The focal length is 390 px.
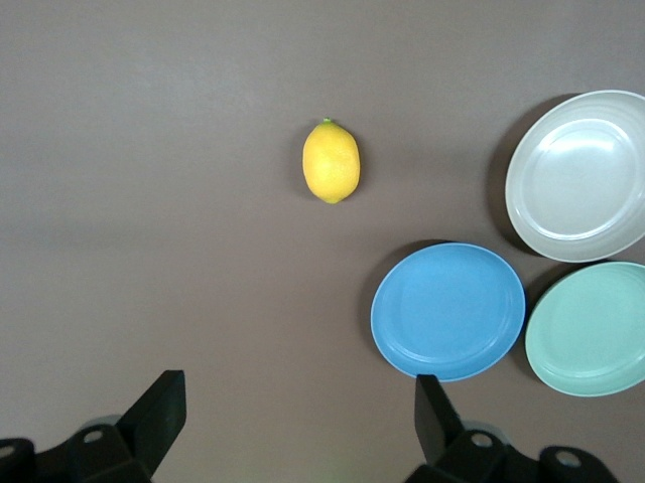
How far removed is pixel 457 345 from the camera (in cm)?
53.2

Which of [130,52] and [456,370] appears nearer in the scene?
[130,52]

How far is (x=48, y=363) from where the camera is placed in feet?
1.847

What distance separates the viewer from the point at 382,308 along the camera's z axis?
1.680ft

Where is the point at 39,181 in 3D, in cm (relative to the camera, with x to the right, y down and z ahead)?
(-35.7, -8.0, 48.4)

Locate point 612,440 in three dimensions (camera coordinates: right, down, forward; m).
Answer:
(0.435, 0.295, 0.588)

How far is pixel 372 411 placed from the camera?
0.579 m

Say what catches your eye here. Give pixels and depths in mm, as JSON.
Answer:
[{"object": "plates", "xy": [579, 176], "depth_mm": 464}, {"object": "lemon", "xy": [331, 163], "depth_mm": 415}]

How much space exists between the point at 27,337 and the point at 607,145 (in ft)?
2.620

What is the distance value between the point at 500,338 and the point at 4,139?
26.51 inches

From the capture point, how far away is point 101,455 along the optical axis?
99mm

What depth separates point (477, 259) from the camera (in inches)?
19.33

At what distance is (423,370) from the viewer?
53.8 cm

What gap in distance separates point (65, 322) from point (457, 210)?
0.554m

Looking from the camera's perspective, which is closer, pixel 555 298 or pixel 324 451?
pixel 555 298

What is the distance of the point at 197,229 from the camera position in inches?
19.69

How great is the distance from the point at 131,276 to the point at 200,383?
0.608ft

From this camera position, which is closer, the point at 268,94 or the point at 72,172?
the point at 268,94
